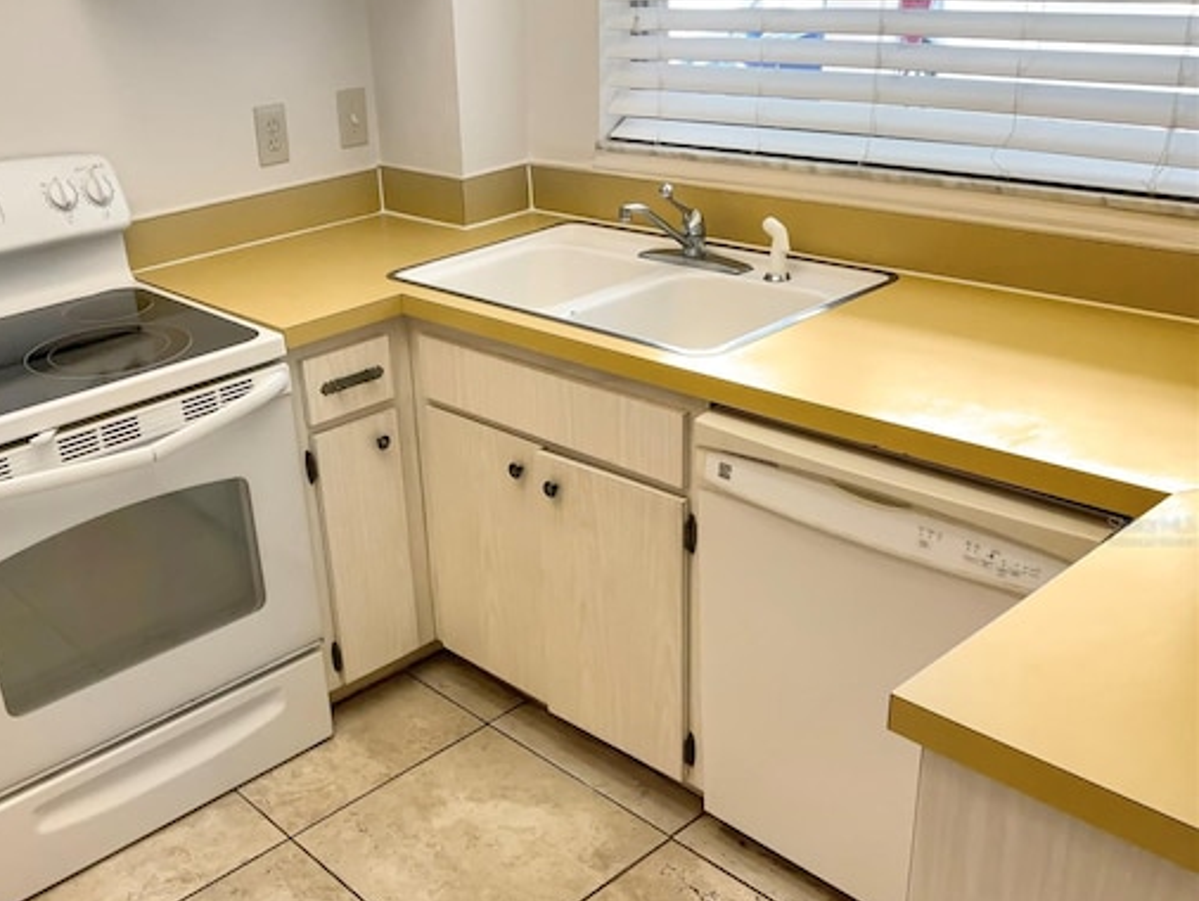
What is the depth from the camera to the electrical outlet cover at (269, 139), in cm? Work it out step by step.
Edges: (267, 104), (275, 166)
Real size across the line of sight ≈ 12.9 cm
Size in pixels = √((275 - 267)² + (166 - 104)²) = 63 px
Focal length ≈ 1260 px
Distance = focal length · real size / size in pixels = 1260 · 12.9 / 63 = 258.0 cm
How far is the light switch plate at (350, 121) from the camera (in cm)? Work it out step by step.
Edges: (350, 87), (355, 147)
Real size across the line of sight ≈ 12.9 cm
Size in pixels = √((355 - 350)² + (147 - 87)²) = 60 px
Distance = focal length · real size / size in pixels = 1260 · 12.9 / 60 = 270.9 cm
